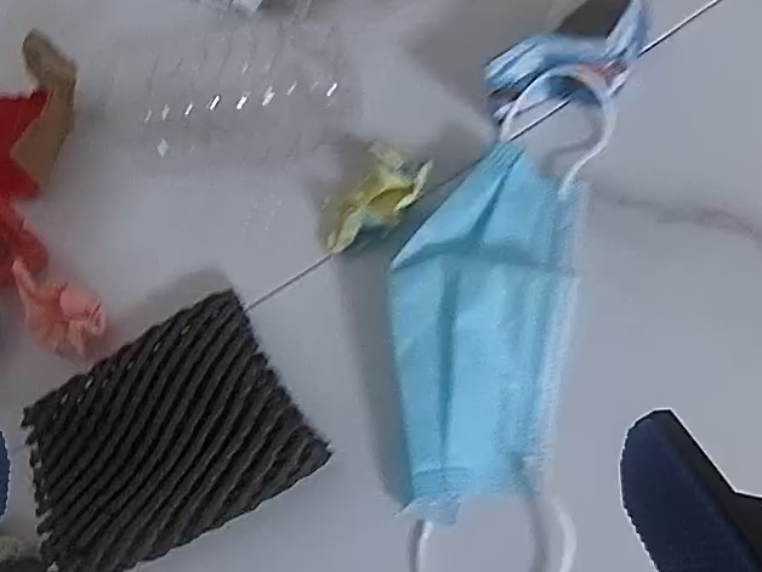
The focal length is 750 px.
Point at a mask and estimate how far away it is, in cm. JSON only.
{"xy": [479, 290], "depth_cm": 27.4}
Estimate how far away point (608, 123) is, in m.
0.330
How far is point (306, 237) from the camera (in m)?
0.353
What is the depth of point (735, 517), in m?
0.077
